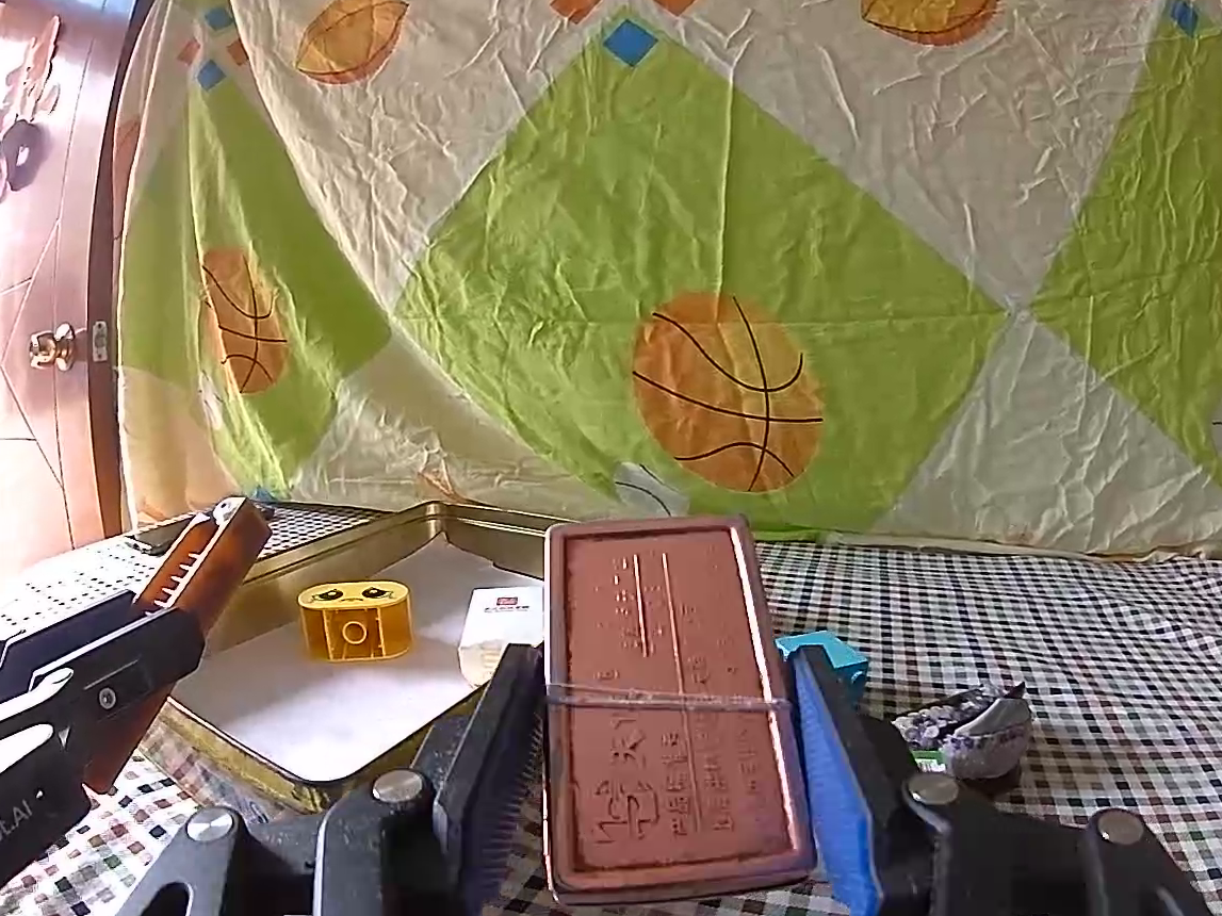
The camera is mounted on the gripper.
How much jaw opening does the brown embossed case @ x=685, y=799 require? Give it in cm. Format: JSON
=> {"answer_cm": 4.1}
